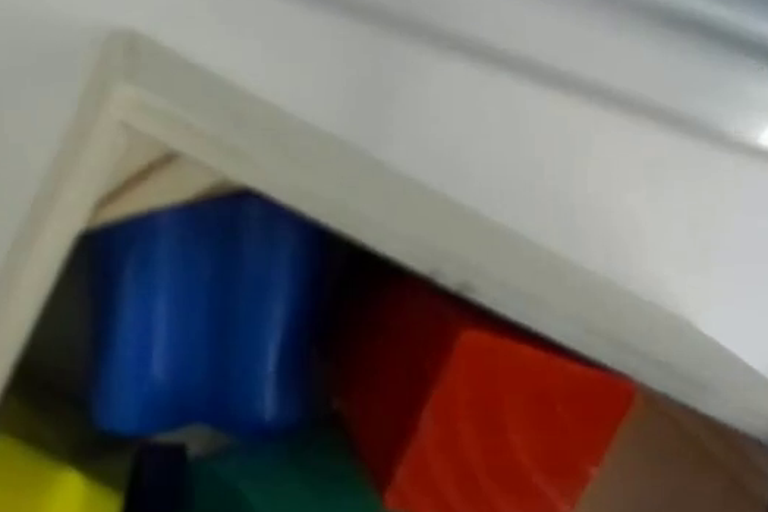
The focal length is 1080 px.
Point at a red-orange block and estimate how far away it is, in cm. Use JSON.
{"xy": [482, 417], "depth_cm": 13.5}
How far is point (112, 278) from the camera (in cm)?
14.6
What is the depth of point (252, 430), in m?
0.150
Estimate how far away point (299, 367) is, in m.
0.150
